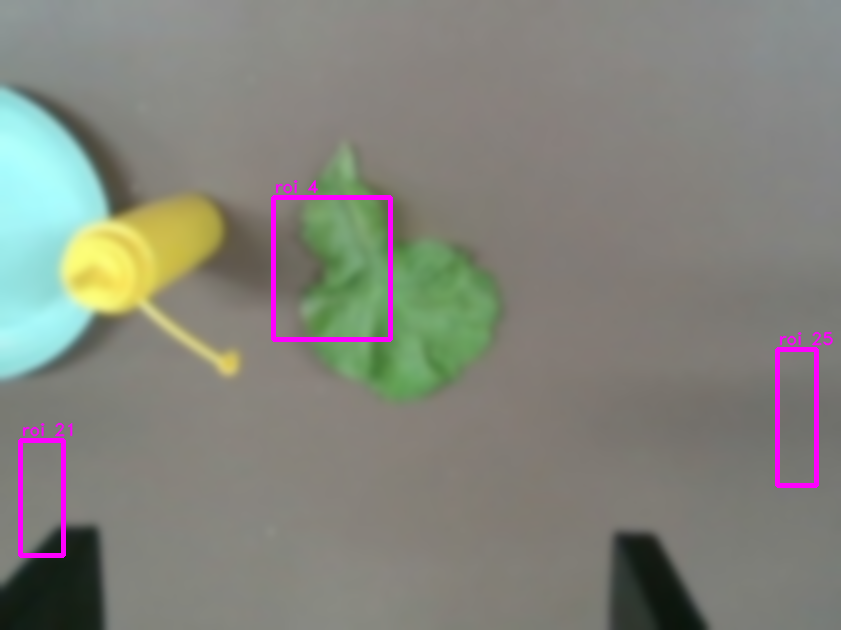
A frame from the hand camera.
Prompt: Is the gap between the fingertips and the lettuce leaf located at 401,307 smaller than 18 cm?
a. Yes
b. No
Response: b

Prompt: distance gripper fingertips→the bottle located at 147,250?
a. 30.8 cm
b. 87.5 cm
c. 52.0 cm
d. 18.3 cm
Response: a

